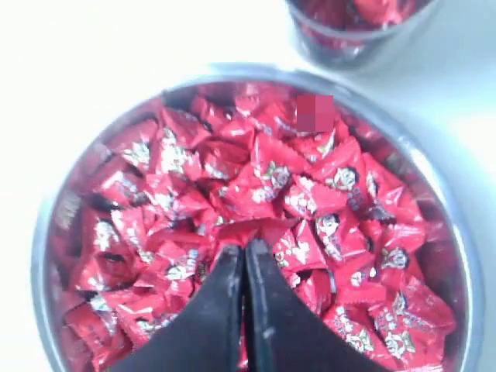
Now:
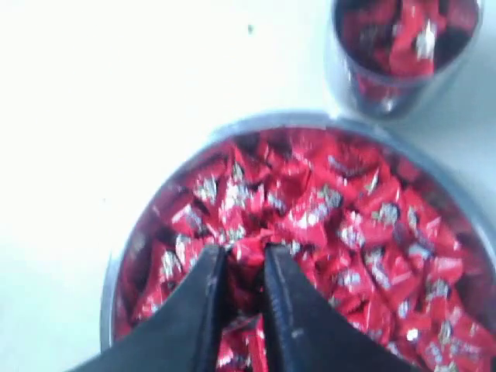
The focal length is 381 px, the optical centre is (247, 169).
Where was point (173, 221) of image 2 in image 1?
[104, 188]
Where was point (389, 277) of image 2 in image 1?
[342, 246]
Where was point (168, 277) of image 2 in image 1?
[104, 248]
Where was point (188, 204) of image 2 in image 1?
[119, 170]
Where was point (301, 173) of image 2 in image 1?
[246, 133]
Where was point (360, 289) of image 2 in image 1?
[310, 260]
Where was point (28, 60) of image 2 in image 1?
out of view
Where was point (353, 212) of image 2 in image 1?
[304, 178]
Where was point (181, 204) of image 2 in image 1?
[111, 170]
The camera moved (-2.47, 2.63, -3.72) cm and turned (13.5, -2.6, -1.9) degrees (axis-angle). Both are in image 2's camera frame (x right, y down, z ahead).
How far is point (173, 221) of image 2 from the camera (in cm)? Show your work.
Match in image 1: (104, 188)
Lens distortion: small
Corrected for the turn = (104, 188) rotated by (-13.5, 2.6, 1.9) degrees = (116, 275)
Parallax in x = 116 - 173 = -57 px
Pixels from centre = 116 - 247 = -131 px
Depth = (focal length * move right - pixels from centre * move ahead) / parallax = (381 * (-2.47) - (-131) * (-3.72)) / (-57) = (-941.07 - 487.32) / (-57) = -1428.39 / (-57) = 25.1 cm
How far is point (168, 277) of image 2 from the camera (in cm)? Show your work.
Match in image 1: (104, 248)
Lens distortion: small
Corrected for the turn = (104, 248) rotated by (-13.5, 2.6, 1.9) degrees = (109, 341)
Parallax in y = 341 - 277 = 64 px
Pixels from centre = 341 - 169 = 172 px
Depth = (focal length * move down - pixels from centre * move ahead) / parallax = (381 * 2.63 - 172 * (-3.72)) / 64 = (1002.03 - (-639.84)) / 64 = 1641.87 / 64 = 25.7 cm
